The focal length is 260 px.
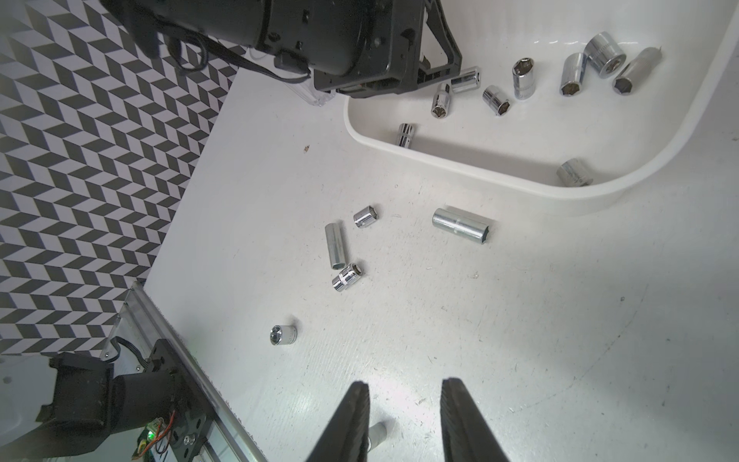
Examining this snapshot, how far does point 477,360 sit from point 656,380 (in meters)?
0.098

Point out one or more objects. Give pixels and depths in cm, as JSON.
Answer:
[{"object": "upright socket", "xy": [283, 335], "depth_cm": 27.5}, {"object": "short socket", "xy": [376, 434], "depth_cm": 21.0}, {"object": "long socket", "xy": [462, 224], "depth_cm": 21.6}]

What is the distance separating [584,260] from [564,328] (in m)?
0.046

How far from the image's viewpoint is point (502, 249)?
0.672 feet

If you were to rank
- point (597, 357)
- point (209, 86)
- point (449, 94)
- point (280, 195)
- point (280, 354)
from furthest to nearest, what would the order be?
point (209, 86) → point (280, 195) → point (280, 354) → point (449, 94) → point (597, 357)

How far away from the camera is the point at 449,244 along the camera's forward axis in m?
0.226

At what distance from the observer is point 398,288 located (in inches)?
9.40

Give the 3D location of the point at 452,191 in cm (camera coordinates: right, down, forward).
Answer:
(6.5, -4.1, 23.7)

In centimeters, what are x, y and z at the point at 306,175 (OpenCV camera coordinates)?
(-9.8, -7.7, 33.8)

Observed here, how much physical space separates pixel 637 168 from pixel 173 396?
0.529 meters

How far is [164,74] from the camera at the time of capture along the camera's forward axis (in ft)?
1.577

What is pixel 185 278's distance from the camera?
1.404 feet

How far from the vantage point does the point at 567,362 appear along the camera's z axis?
0.169 m

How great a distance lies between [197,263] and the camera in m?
0.422

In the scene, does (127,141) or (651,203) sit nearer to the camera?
(651,203)

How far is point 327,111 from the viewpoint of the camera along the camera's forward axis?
350 millimetres

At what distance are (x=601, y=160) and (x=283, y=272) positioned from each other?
1.053 ft

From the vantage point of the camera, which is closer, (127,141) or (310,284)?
(310,284)
